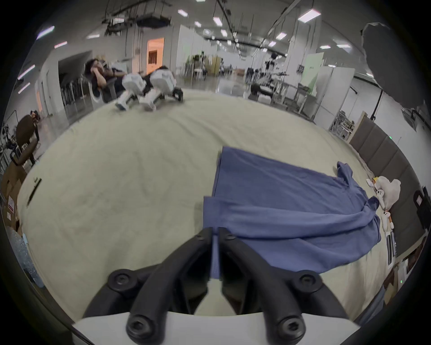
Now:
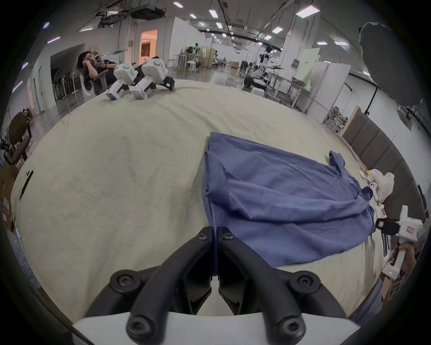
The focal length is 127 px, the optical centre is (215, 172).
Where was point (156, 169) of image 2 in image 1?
[167, 187]
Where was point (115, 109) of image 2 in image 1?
[124, 121]
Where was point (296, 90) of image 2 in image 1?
[302, 96]
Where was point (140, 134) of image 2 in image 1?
[150, 149]
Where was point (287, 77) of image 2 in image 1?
[293, 83]
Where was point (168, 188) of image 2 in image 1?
[181, 207]
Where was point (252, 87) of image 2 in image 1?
[258, 94]
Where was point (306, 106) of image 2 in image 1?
[312, 111]
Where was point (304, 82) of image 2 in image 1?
[310, 88]
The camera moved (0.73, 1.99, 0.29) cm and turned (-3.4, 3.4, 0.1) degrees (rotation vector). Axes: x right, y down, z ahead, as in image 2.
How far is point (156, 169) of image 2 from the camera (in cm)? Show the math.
In image 1: (167, 187)
Lens distortion: too large to triangulate
Depth ≈ 21.6 cm
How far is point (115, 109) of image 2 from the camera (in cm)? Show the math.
In image 1: (124, 121)
Lens distortion: too large to triangulate
Depth ≈ 36.2 cm
